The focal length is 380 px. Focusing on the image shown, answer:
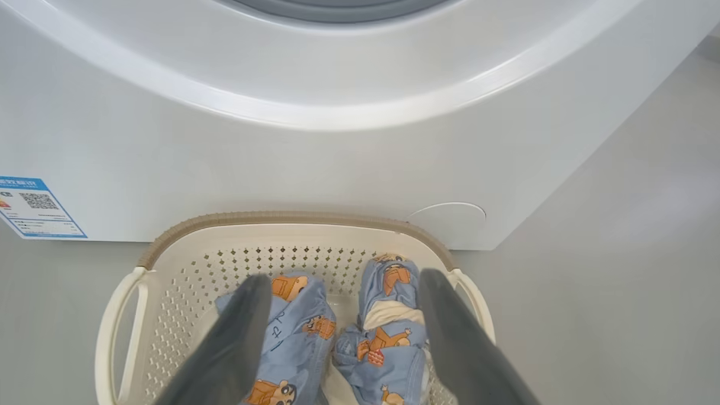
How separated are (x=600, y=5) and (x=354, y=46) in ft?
0.56

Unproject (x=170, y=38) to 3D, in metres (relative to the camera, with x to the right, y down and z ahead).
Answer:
(-0.125, -0.108, 0.247)

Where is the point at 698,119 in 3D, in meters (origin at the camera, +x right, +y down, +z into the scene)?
(0.899, -0.222, 0.985)

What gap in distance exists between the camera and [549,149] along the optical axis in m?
0.36

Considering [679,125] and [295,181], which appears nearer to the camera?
[295,181]

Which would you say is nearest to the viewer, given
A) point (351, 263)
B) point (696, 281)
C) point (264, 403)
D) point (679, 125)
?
point (264, 403)

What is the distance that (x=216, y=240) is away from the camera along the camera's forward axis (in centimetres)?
35.4

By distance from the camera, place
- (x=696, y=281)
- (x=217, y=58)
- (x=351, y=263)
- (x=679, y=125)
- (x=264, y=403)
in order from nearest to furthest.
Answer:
(x=217, y=58)
(x=264, y=403)
(x=351, y=263)
(x=696, y=281)
(x=679, y=125)

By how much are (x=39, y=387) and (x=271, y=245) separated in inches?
10.34

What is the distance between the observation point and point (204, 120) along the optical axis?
0.947ft

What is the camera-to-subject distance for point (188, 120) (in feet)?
0.94

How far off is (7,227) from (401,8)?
0.50 m

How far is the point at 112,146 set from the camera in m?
0.30

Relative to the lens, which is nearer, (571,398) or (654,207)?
(571,398)

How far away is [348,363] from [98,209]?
29.0 cm

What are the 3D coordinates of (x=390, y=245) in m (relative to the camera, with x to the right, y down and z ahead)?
(0.032, 0.046, 0.395)

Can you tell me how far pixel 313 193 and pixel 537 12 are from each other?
0.24m

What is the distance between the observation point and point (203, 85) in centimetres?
27.7

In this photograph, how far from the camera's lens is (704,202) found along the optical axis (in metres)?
0.77

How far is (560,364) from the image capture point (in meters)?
0.48

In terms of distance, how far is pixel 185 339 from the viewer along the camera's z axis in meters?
0.37

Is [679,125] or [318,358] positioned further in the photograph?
[679,125]

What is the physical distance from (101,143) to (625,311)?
2.266ft
